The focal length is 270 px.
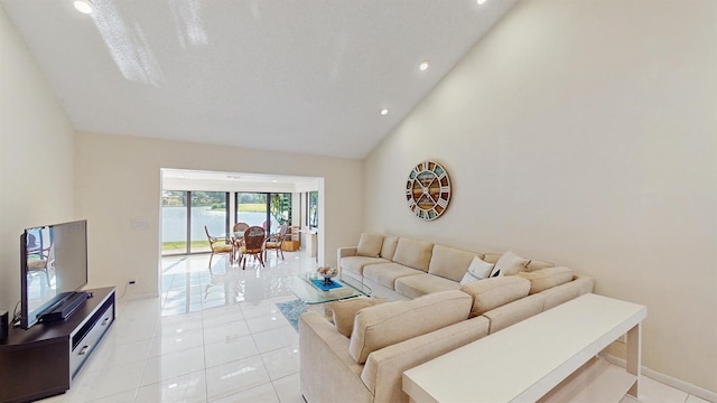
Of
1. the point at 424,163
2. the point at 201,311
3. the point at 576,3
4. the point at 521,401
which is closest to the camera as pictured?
the point at 521,401

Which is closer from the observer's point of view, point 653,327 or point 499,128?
point 653,327

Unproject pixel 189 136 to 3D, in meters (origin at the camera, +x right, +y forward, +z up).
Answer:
(-2.73, 4.38, 1.06)

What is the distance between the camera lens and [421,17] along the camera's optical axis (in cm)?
315

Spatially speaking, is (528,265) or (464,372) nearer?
(464,372)

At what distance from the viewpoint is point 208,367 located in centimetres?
242

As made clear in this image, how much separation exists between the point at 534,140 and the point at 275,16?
3.22m

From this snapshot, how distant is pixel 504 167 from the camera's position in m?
3.50

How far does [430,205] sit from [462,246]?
83 cm

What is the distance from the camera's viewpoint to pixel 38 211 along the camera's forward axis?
2.94 metres

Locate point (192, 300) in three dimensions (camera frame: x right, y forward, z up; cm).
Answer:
(-249, 404, -148)

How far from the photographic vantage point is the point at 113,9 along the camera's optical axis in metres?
2.47

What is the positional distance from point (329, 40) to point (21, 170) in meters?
3.42

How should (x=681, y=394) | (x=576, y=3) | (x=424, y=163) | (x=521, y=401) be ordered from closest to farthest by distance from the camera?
1. (x=521, y=401)
2. (x=681, y=394)
3. (x=576, y=3)
4. (x=424, y=163)

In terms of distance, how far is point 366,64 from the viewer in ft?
11.9

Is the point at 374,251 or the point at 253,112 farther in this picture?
the point at 374,251

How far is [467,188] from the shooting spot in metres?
3.95

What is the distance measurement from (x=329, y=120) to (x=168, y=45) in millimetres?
2330

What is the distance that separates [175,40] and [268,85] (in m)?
1.08

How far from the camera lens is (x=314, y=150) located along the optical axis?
18.1 ft

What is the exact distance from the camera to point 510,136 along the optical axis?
3.44 metres

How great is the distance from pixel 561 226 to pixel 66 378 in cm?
470

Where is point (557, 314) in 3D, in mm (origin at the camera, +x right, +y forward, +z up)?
(1403, 1903, -795)
